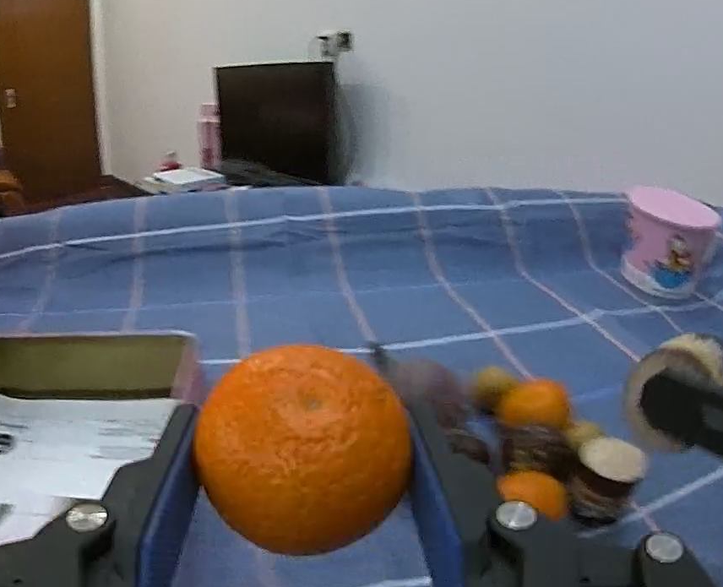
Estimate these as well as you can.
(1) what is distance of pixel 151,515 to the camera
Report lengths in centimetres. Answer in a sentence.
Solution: From where the picture was taken, pixel 151,515 is about 7.5 cm away.
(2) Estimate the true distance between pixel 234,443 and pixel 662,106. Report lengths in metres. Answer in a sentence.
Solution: The real-world distance between pixel 234,443 and pixel 662,106 is approximately 1.208 m.
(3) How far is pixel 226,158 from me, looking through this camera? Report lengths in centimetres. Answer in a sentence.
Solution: Pixel 226,158 sits 217.8 cm from the camera.
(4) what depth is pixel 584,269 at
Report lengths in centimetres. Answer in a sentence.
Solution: Pixel 584,269 has a depth from the camera of 50.1 cm.
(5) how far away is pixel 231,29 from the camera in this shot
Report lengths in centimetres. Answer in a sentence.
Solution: Measured from the camera, pixel 231,29 is 217.2 cm away.
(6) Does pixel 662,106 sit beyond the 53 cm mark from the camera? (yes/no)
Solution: yes
